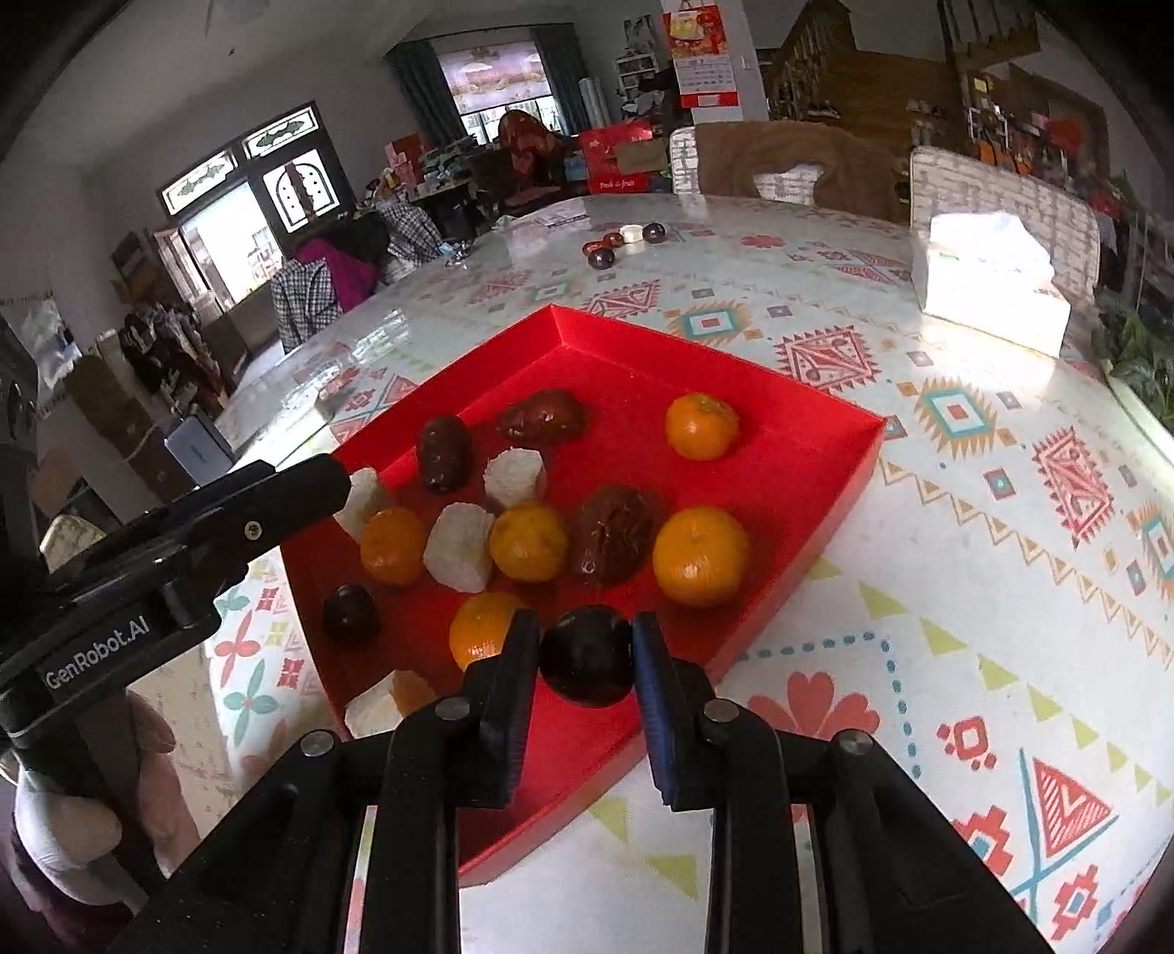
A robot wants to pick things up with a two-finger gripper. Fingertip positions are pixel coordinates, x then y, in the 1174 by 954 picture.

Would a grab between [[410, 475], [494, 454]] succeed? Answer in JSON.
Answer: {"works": true}

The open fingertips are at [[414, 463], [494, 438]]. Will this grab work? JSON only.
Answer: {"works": true}

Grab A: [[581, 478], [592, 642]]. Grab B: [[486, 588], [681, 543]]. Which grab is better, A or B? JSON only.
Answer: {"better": "A", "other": "blocked"}

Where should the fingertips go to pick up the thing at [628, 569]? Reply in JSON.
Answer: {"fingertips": [[567, 506], [596, 616]]}

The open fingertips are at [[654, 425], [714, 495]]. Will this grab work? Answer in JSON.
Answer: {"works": true}

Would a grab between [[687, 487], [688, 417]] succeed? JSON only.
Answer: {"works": true}

